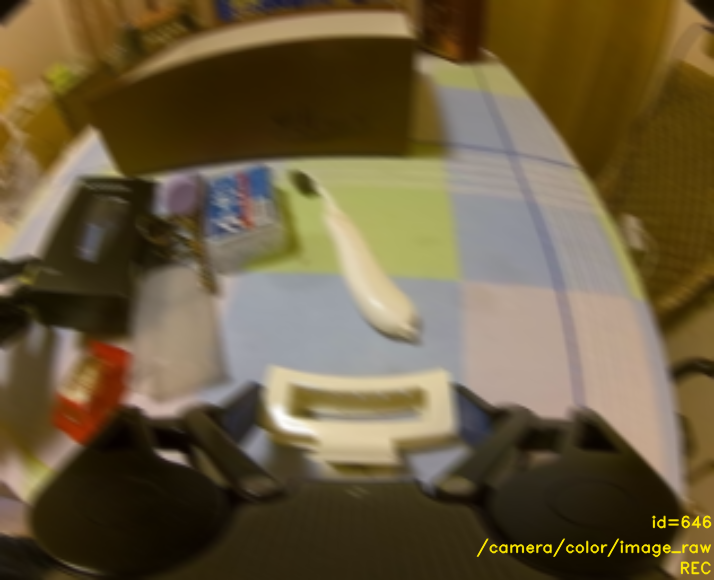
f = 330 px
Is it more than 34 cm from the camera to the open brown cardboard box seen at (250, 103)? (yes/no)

No.

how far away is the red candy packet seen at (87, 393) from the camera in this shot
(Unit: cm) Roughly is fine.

14 cm.

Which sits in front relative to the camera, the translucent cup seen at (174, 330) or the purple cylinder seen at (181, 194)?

The translucent cup.

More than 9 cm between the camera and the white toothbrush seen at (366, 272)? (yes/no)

Yes.

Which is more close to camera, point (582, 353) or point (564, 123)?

Point (582, 353).

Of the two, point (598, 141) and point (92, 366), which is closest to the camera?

Point (92, 366).

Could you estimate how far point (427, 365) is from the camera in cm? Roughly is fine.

18 cm.

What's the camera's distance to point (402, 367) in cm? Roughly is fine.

18 cm.

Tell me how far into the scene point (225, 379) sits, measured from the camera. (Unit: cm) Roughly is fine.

18 cm.

